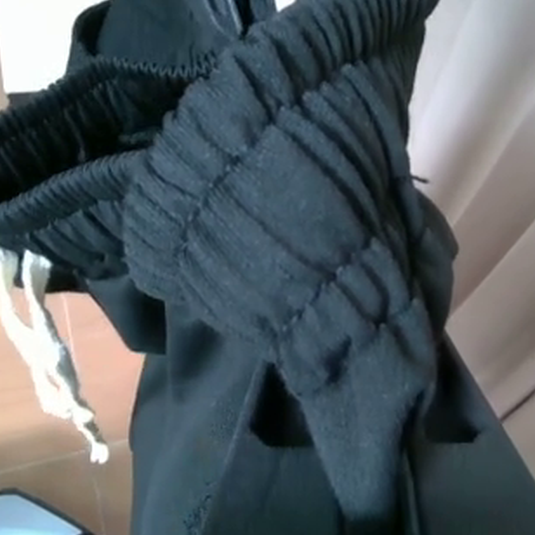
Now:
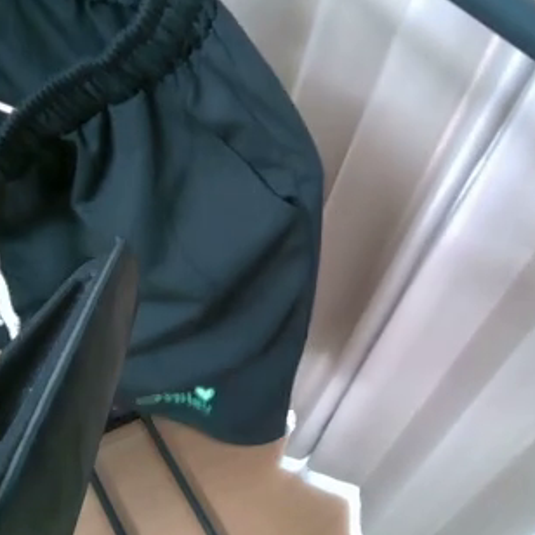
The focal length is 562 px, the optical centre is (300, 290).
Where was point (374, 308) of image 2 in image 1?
out of view
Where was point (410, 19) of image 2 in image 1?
out of view
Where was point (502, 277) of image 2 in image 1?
out of view
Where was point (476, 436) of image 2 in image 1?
out of view
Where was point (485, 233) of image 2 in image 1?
out of view
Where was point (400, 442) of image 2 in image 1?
out of view
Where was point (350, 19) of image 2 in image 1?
out of view
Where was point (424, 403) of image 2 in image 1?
out of view
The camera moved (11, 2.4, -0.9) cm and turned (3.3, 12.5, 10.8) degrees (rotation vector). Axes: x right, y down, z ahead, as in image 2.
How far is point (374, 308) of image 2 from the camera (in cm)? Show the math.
Same point in image 1: out of view, so can't triangulate
Depth by eye ≈ 100.3 cm
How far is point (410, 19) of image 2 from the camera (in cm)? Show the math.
Same point in image 1: out of view, so can't triangulate
Depth by eye ≈ 74.1 cm
